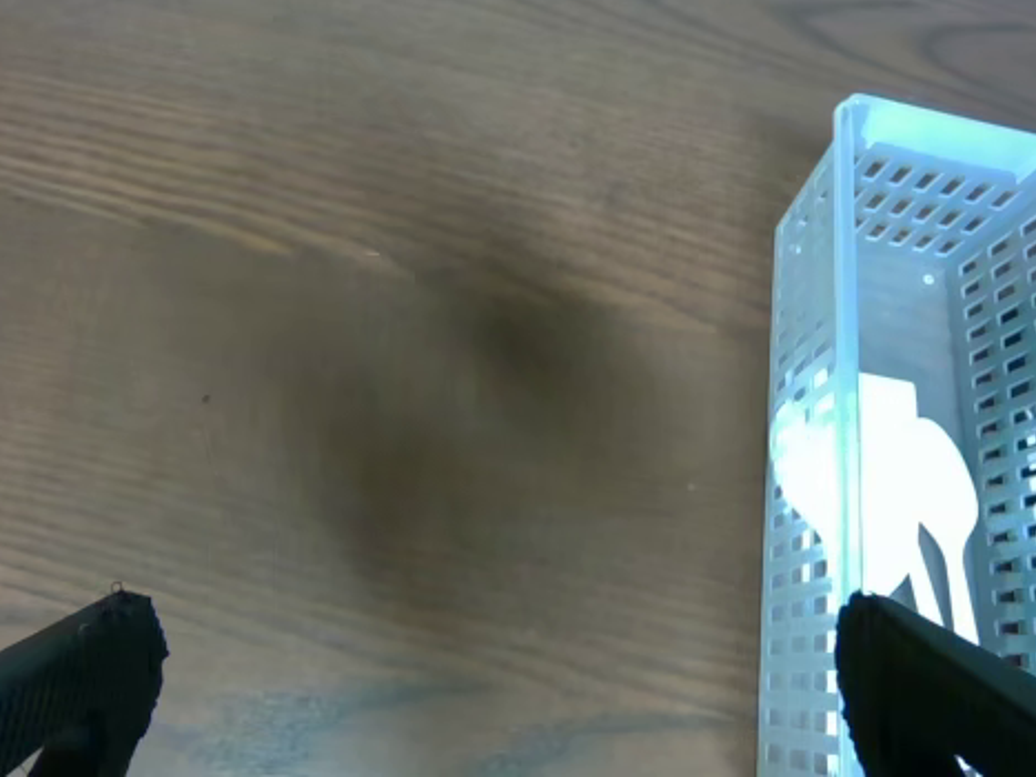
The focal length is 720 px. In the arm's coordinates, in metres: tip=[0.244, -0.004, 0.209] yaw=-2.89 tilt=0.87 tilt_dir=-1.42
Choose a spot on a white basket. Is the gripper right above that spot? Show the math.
White basket: pixel (952, 280)
Spot straight below the gripper: (418, 668)
Error right in the picture ≈ 0.283 m
Error up in the picture ≈ 0.201 m
Picture right, in the arm's axes = (cos(yaw), sin(yaw)) = (cos(-2.89), sin(-2.89)) = (-0.969, -0.249)
Picture up, in the arm's axes = (-sin(yaw), cos(yaw)) = (0.249, -0.969)
Move = error right * picture right + error up * picture up = 0.283 * (-0.969, -0.249) + 0.201 * (0.249, -0.969) = (-0.224, -0.265) m
New position = tip + move = (0.244, -0.004) + (-0.224, -0.265) = (0.020, -0.269) m
Distance to move = sqrt((-0.224)^2 + (-0.265)^2) = 0.347 m
Lined up (within 0.02 m)? 0.347 >= 0.02, so no
